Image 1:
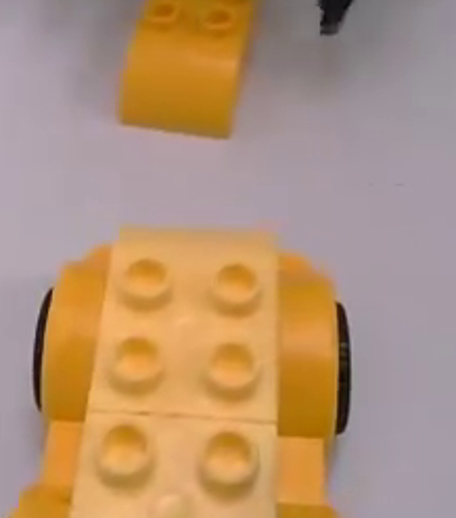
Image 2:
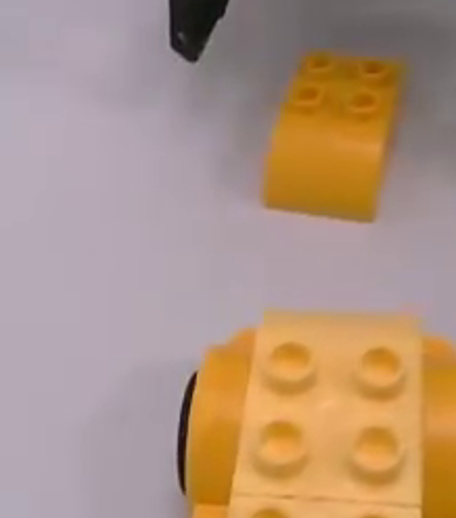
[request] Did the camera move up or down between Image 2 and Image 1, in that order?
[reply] down
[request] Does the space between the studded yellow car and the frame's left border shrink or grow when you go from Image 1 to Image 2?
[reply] grow
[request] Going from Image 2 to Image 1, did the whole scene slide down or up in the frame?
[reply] up
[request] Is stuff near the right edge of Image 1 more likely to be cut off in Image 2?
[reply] yes
